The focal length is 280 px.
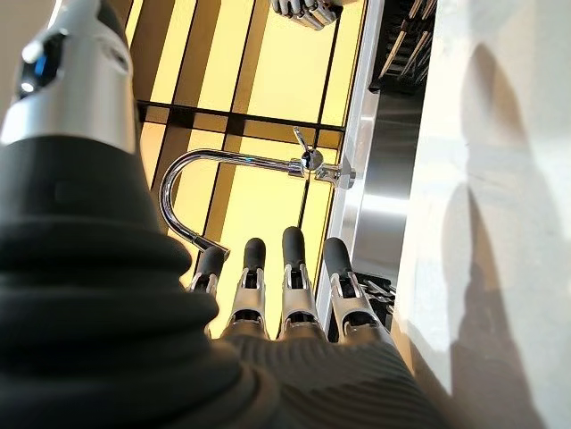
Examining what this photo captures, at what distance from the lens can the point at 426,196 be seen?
10.5 centimetres

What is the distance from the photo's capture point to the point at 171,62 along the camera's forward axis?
79.9 cm

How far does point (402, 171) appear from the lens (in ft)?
1.568

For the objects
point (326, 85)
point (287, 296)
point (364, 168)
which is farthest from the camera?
point (326, 85)

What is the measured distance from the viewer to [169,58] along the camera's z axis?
802 millimetres

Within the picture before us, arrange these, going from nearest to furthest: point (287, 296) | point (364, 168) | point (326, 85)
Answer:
point (287, 296), point (364, 168), point (326, 85)

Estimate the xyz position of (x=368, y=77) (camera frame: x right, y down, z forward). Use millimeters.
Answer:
(190, -226, 516)

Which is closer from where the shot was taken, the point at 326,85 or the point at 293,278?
the point at 293,278

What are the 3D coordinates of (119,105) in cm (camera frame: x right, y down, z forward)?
(-3.3, -2.1, 6.3)

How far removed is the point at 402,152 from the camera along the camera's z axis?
1.582ft

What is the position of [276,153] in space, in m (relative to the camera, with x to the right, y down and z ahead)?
(0.026, -0.115, 0.680)

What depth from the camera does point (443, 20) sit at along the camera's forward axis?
0.385 feet

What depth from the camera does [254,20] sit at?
74.2 cm

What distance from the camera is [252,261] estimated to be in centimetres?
13.1

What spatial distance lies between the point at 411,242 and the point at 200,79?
0.770m

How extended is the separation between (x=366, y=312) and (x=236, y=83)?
728 mm

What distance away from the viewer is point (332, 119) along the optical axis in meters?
0.678

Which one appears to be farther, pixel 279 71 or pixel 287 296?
pixel 279 71

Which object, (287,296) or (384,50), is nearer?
(287,296)

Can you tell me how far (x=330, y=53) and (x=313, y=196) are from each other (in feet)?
1.201

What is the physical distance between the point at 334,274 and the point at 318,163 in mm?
406

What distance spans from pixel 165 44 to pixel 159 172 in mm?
373

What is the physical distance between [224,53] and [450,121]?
76.2cm
